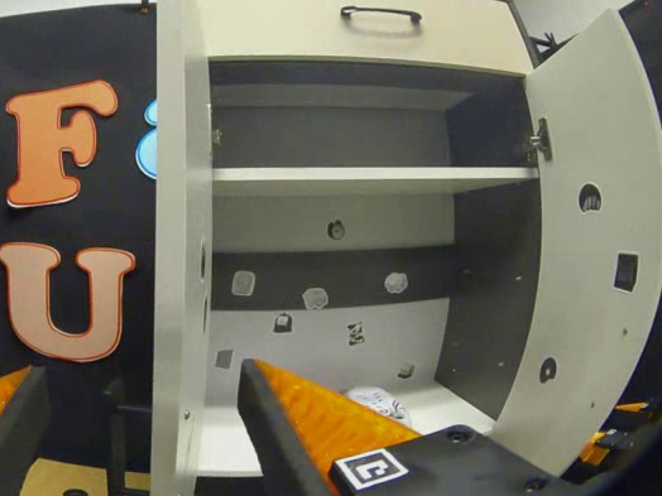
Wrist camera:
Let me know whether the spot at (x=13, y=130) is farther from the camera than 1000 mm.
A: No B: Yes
A: No
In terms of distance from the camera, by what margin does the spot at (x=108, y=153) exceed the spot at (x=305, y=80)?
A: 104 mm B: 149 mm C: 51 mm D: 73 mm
B: 149 mm
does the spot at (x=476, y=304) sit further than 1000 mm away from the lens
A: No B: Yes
A: No
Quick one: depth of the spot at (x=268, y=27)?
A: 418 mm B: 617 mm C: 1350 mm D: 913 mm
A: 418 mm
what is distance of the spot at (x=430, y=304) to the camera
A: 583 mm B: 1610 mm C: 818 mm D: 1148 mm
C: 818 mm
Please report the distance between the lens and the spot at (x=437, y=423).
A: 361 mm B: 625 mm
B: 625 mm
